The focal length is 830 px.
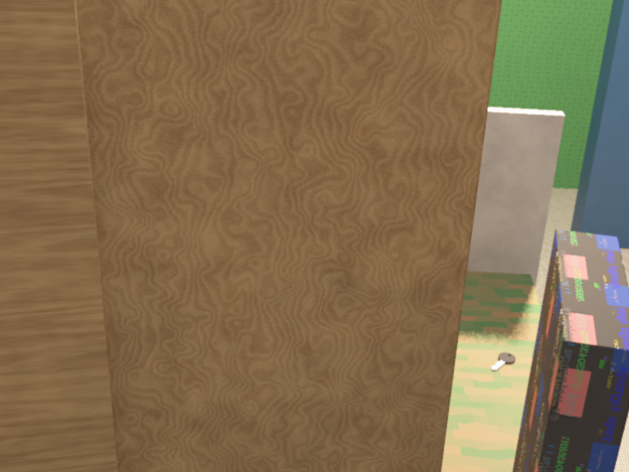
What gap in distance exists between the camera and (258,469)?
2.252ft

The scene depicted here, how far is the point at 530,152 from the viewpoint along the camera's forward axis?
4.018 feet

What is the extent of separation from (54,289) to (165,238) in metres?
0.084

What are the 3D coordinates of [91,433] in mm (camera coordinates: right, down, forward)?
(-170, 151, 645)

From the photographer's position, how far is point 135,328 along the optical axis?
24.30 inches

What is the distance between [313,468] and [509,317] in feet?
1.915

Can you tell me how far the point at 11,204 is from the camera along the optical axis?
0.551m

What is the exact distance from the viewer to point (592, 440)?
610mm

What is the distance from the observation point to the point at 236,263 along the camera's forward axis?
60.0 cm

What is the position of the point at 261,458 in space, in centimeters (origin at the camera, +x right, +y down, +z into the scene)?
(-4.3, 18.1, 68.2)

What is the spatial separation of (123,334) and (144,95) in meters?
0.183

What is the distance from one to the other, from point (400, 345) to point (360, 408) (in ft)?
0.218

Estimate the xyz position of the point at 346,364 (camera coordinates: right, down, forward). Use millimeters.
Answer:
(25, 99, 646)

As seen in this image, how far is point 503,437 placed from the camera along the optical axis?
0.958 metres

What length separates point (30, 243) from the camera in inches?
22.30

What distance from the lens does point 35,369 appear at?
610 mm

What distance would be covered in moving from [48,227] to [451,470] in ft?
1.781
